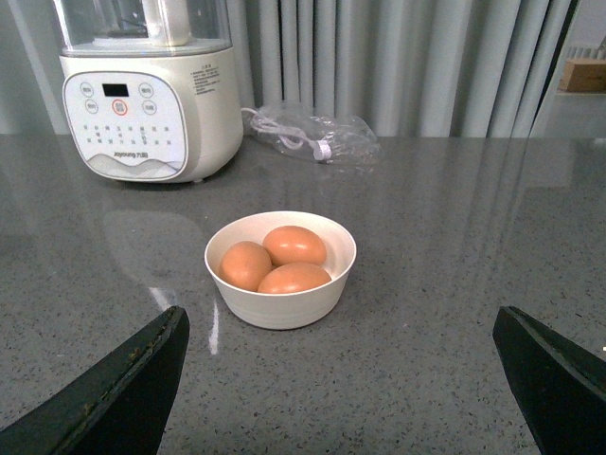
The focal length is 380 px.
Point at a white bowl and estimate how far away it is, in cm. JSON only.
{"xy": [280, 312], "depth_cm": 26.0}
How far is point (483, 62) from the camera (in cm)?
65.8
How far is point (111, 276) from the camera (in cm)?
34.2
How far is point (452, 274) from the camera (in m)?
0.339
